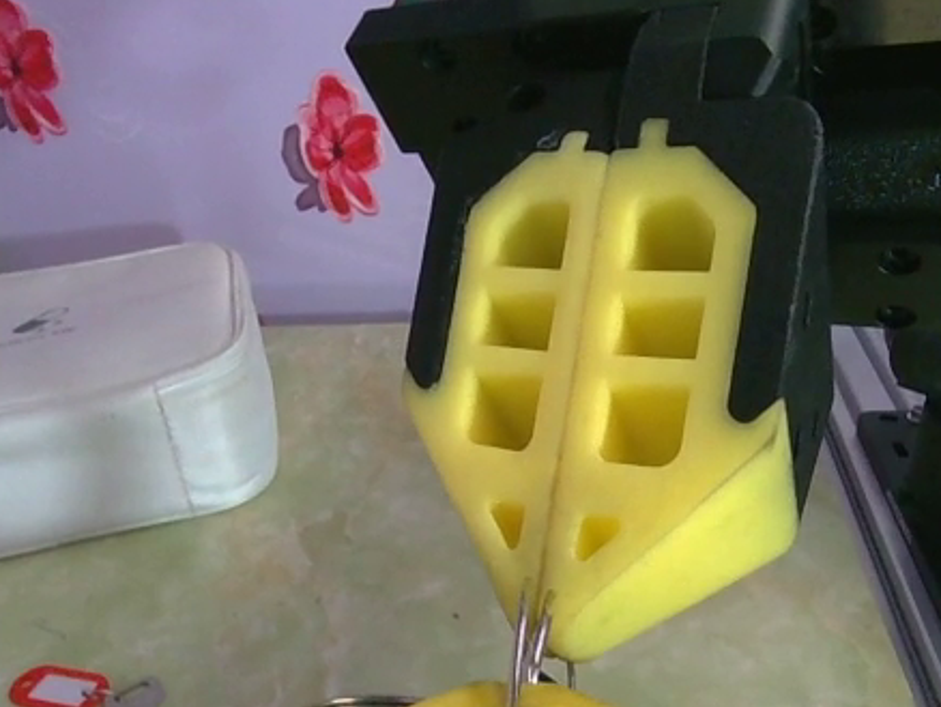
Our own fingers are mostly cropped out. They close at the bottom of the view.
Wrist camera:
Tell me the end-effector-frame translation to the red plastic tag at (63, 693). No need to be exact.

left 0.20 m, then down 0.22 m, then forward 0.19 m

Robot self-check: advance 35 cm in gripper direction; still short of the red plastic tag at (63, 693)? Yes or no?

no

